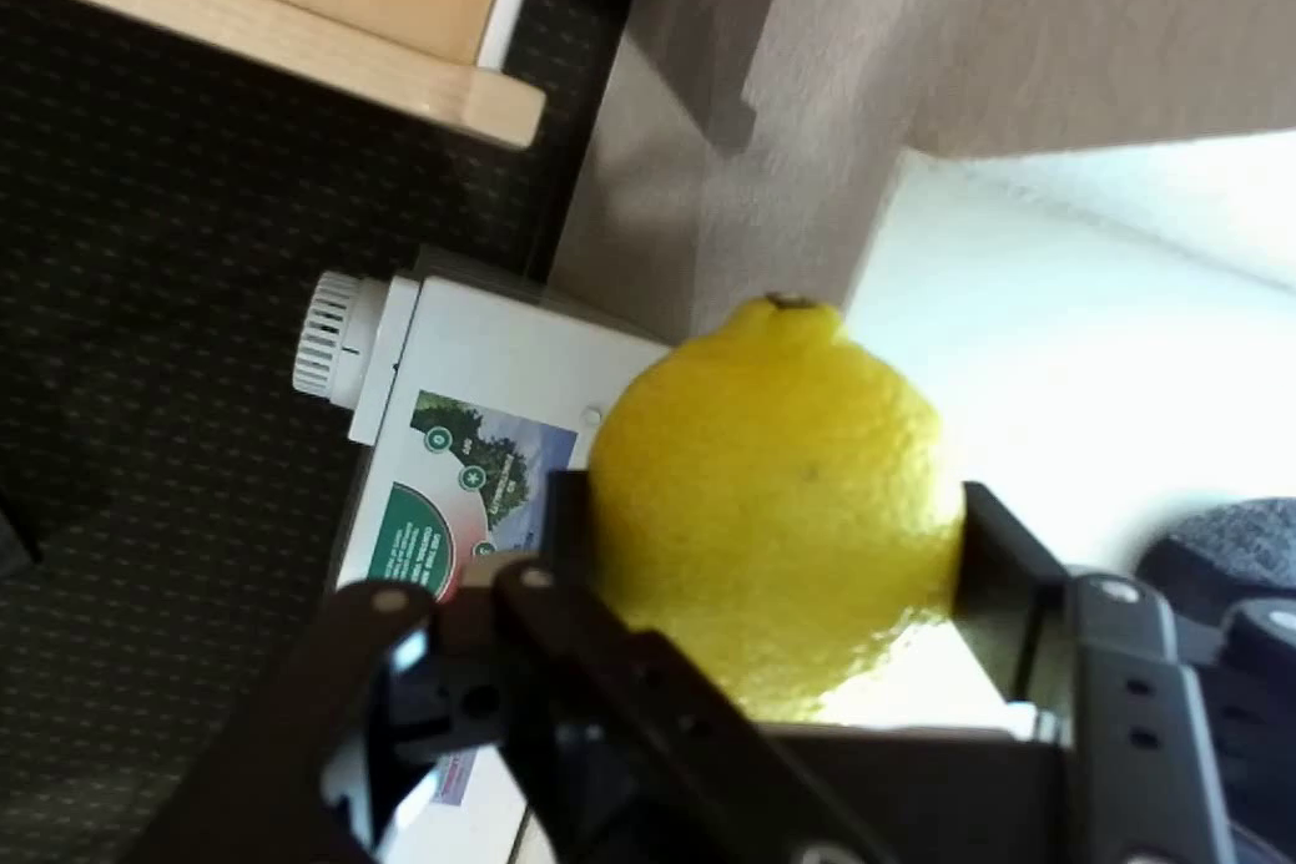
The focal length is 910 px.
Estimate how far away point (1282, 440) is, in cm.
29.2
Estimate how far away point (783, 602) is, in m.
0.14
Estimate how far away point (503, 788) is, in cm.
47.5
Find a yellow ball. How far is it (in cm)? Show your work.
Position in the image: (777, 495)
Opposite edges: (657, 361), (887, 654)
Apparent size = sqrt((887 - 657)^2 + (654 - 361)^2) = 372 px
Actual size ≈ 6.0 cm
Depth = focal length * actual size / apparent size = 910 * 6.0 / 372 = 14.7 cm
